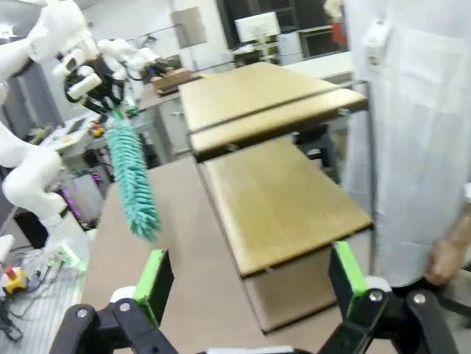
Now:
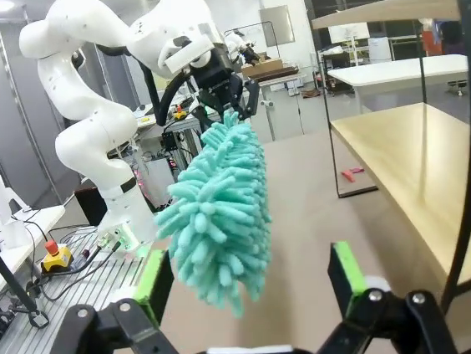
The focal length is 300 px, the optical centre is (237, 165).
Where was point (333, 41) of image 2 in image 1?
[244, 40]
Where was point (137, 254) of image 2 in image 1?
[79, 269]
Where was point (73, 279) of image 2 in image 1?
[33, 296]
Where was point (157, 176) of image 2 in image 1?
[84, 191]
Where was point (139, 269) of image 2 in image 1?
[84, 280]
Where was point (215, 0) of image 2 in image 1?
[127, 6]
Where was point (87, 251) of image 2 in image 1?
[39, 271]
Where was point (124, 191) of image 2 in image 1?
[61, 217]
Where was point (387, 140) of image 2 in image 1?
[237, 173]
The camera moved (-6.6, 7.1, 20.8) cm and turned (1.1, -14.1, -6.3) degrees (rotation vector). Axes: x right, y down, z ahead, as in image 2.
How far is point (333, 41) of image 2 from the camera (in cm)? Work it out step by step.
In image 1: (244, 40)
Lens distortion: too large to triangulate
Estimated depth ~ 471.1 cm
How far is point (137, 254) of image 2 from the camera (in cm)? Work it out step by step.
In image 1: (79, 269)
Lens distortion: too large to triangulate
Estimated depth ~ 79.7 cm
